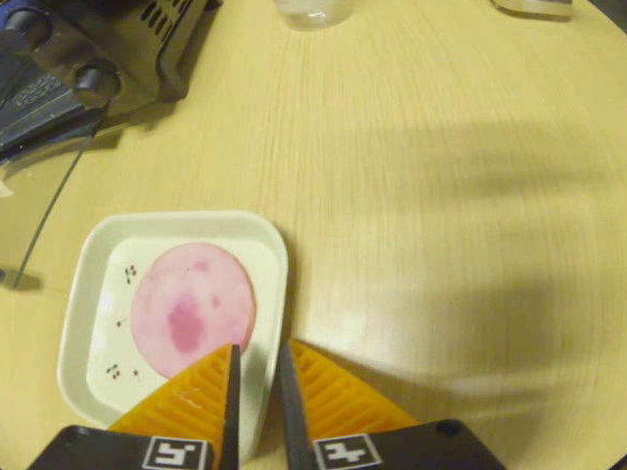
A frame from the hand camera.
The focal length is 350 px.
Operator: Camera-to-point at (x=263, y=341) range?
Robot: Approximately 148 mm.
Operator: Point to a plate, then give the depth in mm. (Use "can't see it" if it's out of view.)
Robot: (x=101, y=323), 172 mm
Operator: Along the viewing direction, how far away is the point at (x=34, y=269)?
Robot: Maybe 220 mm.
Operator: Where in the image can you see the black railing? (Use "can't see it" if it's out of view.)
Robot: can't see it
